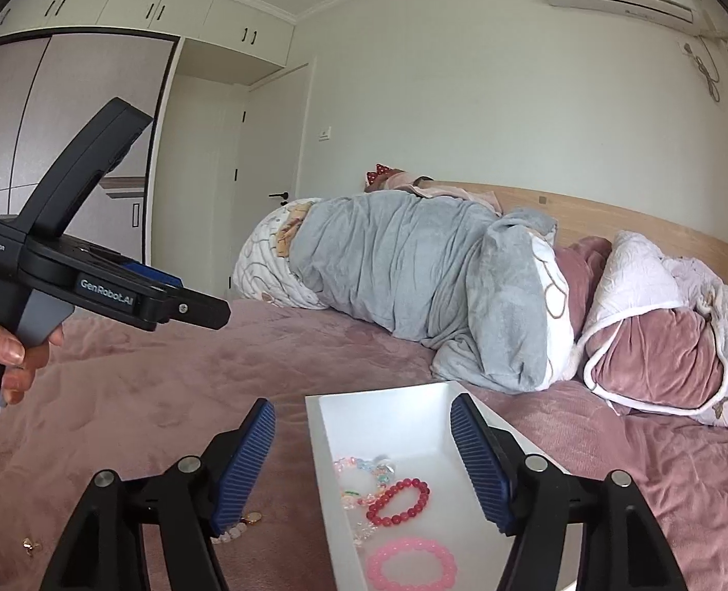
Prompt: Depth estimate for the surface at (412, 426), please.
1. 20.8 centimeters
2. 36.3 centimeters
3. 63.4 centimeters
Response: 2.

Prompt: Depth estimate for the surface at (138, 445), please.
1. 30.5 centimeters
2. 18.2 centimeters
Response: 1.

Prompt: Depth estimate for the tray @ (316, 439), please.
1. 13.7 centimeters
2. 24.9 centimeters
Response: 2.

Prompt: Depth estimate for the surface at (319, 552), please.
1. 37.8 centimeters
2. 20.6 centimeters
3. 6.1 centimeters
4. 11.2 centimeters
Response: 2.

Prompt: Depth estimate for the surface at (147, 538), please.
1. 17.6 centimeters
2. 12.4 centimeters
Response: 1.

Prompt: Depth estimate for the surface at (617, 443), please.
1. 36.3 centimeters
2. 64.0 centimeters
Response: 1.

